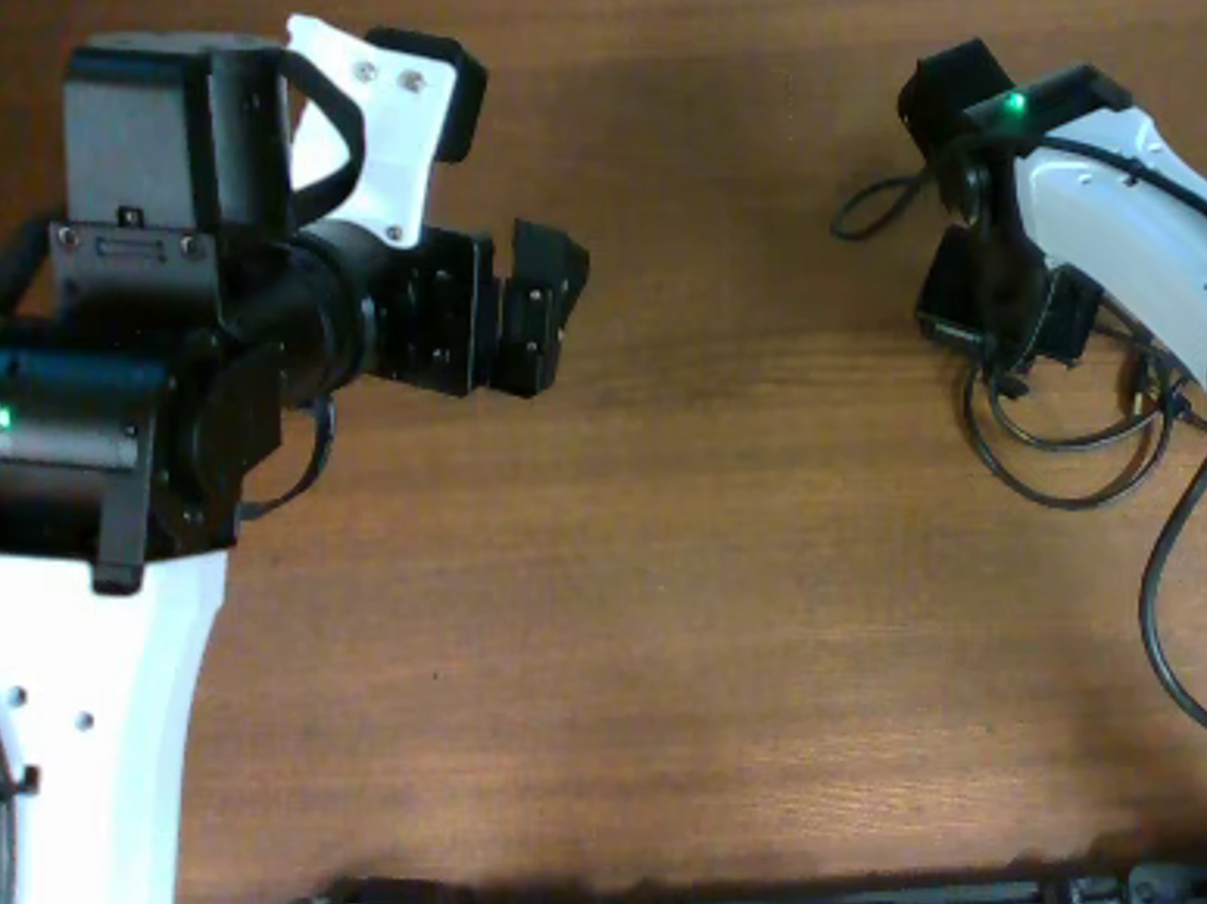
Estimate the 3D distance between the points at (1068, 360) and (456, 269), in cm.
40.6
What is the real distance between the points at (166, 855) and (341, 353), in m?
0.169
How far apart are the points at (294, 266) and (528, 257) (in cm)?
9.3
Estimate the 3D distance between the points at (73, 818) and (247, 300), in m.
0.162
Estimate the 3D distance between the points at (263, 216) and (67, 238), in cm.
5.5
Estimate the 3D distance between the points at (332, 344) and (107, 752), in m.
0.159
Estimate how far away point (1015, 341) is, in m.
0.823
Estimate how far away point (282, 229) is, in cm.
45.0
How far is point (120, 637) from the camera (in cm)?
36.9
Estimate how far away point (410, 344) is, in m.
0.538
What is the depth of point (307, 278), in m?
0.480
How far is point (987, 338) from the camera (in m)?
0.824
